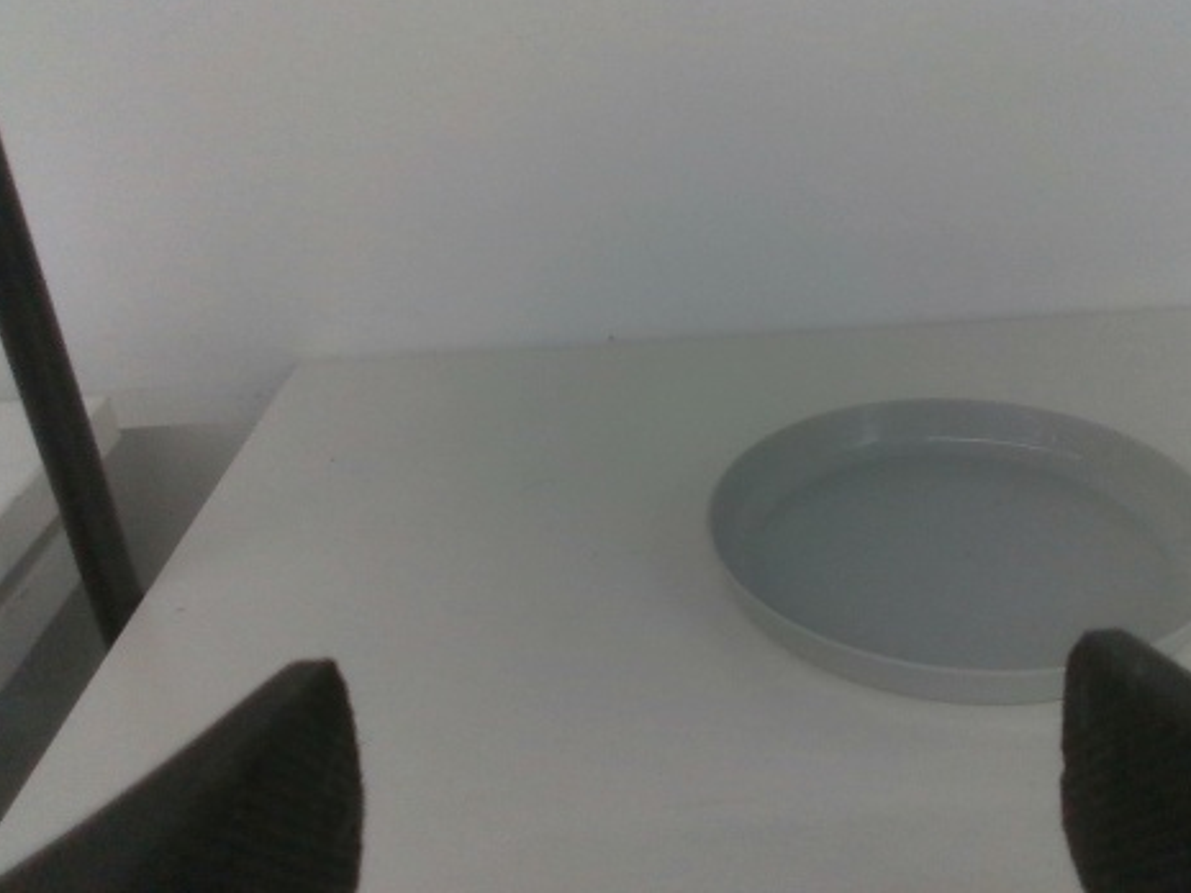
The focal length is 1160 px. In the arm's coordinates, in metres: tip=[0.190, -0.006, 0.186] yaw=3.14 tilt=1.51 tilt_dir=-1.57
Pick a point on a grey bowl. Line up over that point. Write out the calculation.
Grey bowl: at (971, 540)
Where the gripper would land: below the image
Offset right in the image ~ 0.104 m
Offset up in the image ~ 0.290 m
Image right, in the arm's axes = (cos(yaw), sin(yaw)) = (cos(3.14), sin(3.14)) = (-1.000, 0.002)
Image up, in the arm's axes = (-sin(yaw), cos(yaw)) = (-0.002, -1.000)
Move = offset right * image right + offset up * image up = 0.104 * (-1.000, 0.002) + 0.290 * (-0.002, -1.000) = (-0.105, -0.290) m
Target = tip + move = (0.190, -0.006) + (-0.105, -0.290) = (0.085, -0.296) m
Distance to move = sqrt((-0.105)**2 + (-0.290)**2) = 0.308 m
Lined up already (within 0.02 m)? 0.308 >= 0.02, so no
